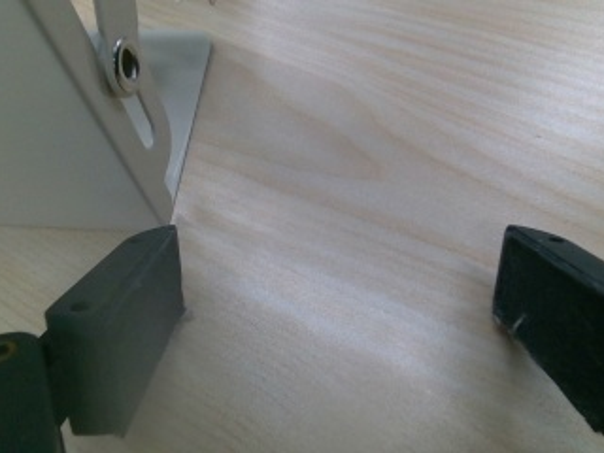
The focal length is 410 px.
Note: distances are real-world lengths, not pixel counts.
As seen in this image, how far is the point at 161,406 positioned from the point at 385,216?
74 mm

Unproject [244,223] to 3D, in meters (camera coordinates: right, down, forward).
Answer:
(-0.016, -0.001, 0.115)

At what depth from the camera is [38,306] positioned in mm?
104

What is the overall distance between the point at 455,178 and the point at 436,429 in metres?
0.069

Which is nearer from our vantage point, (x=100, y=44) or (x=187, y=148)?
(x=100, y=44)

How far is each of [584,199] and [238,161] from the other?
0.334 ft

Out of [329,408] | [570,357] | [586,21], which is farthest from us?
[586,21]

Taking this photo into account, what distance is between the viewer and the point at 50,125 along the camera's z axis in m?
0.076

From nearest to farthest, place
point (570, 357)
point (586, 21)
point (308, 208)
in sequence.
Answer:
point (570, 357), point (308, 208), point (586, 21)

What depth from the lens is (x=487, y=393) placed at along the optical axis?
0.093 m

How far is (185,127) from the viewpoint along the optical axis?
0.426 ft

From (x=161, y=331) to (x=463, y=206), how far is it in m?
0.087

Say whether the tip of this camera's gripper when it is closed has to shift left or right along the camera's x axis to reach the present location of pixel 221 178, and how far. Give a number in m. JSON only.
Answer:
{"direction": "left", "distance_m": 0.033}

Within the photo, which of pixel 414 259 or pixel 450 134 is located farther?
pixel 450 134

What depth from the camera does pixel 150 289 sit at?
72 millimetres

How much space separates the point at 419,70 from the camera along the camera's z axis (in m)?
0.144

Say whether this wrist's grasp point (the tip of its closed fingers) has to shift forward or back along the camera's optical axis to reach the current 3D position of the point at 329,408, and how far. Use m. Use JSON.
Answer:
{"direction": "back", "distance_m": 0.020}

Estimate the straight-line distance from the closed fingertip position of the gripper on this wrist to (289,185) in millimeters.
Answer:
24

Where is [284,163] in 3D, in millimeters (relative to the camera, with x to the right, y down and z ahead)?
(-5, -19, 125)

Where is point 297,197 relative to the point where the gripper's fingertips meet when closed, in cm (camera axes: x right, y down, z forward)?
(-1.0, -1.5, 0.6)

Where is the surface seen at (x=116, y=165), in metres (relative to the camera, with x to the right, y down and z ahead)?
(-0.039, -0.013, 0.086)

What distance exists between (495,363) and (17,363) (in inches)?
3.72

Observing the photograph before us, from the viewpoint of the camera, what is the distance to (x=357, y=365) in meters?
0.097

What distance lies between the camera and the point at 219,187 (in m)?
0.121

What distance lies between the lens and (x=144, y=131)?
100 mm

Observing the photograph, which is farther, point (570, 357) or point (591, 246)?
point (591, 246)

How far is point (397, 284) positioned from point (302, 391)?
0.036m
